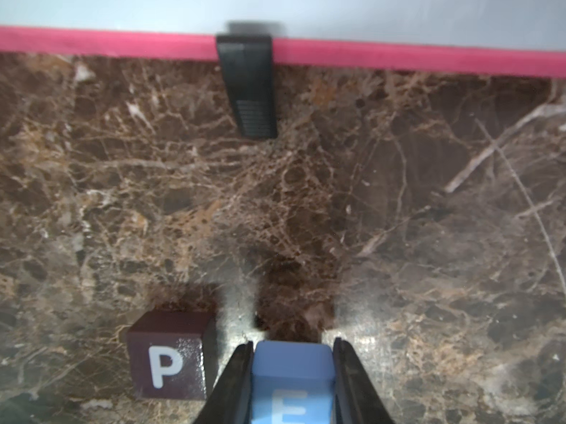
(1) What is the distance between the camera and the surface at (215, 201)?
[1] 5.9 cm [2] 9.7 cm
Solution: 2
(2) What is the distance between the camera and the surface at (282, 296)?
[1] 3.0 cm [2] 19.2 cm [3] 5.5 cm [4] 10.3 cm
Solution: 4
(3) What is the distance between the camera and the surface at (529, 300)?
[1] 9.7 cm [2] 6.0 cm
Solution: 1
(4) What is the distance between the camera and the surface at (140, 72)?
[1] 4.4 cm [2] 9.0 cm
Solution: 2
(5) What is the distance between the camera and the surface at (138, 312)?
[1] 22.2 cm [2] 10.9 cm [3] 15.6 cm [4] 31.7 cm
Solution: 2
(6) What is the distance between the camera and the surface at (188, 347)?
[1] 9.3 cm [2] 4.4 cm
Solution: 1
